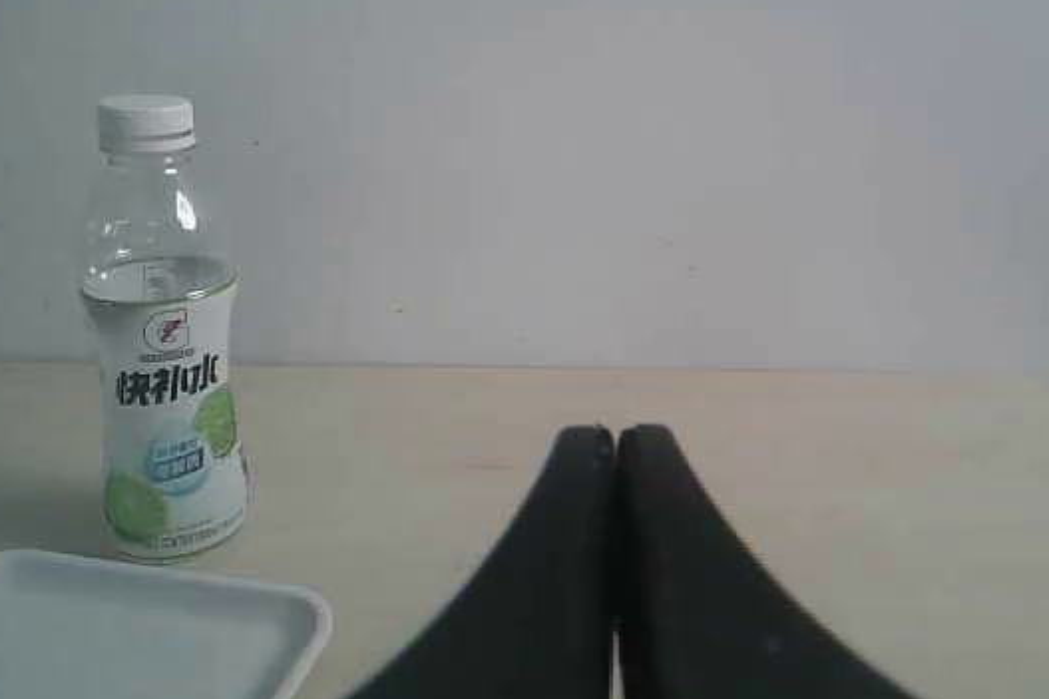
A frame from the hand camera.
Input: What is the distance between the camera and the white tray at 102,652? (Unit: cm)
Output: 44.4
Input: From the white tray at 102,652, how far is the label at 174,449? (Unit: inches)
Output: 3.6
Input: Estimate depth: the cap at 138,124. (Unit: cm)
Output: 43.3
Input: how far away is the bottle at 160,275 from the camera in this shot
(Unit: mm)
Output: 460
